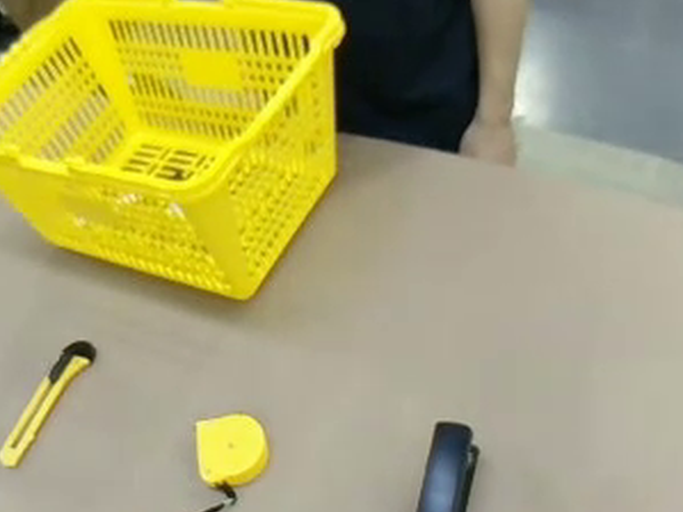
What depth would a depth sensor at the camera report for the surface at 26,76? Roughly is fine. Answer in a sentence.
From the lens, the surface at 26,76 is about 834 mm away.
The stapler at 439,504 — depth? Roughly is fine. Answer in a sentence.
Looking through the camera, the stapler at 439,504 is about 567 mm away.
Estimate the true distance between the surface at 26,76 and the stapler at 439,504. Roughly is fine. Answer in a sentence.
A straight line from the surface at 26,76 to the stapler at 439,504 would be 610 mm long.
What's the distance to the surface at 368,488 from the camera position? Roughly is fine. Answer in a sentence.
The distance between the lens and the surface at 368,488 is 637 mm.
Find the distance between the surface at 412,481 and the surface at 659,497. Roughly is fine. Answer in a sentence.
The real-world distance between the surface at 412,481 and the surface at 659,497 is approximately 195 mm.
